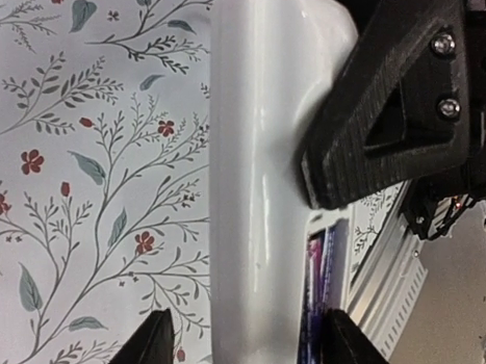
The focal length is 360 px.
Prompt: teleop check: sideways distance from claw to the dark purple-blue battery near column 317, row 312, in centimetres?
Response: Right by 1.8 cm.

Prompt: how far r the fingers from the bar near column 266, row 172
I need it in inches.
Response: 2.1 in.

